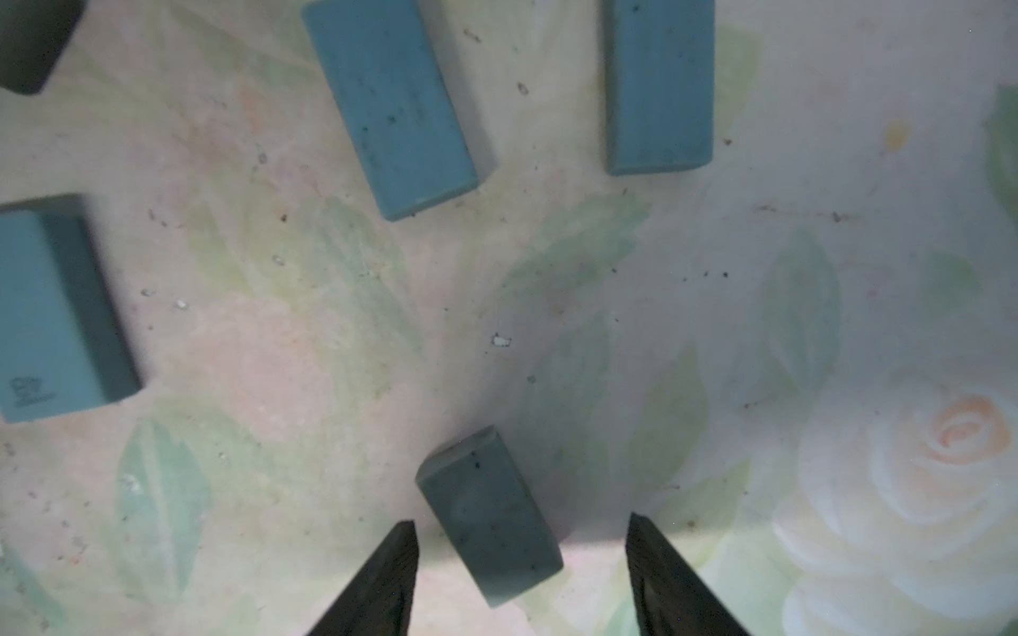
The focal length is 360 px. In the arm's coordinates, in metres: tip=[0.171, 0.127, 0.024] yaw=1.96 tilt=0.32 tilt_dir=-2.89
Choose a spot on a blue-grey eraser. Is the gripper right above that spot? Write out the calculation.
Blue-grey eraser: at (487, 515)
Where the gripper would land: (514, 523)
Gap right in the picture ≈ -0.007 m
Gap up in the picture ≈ 0.003 m
Picture right, in the arm's axes = (cos(yaw), sin(yaw)) = (cos(1.96), sin(1.96)) = (-0.379, 0.925)
Picture up, in the arm's axes = (-sin(yaw), cos(yaw)) = (-0.925, -0.379)
Move = gap right · picture right + gap up · picture up = -0.007 · (-0.379, 0.925) + 0.003 · (-0.925, -0.379) = (0.000, -0.008) m
Target = tip + move = (0.171, 0.127) + (0.000, -0.008) = (0.171, 0.119) m
Length of the move = √(0.000² + (-0.008)²) = 0.008 m
Lined up (within 0.02 m)? 0.008 < 0.02, so yes
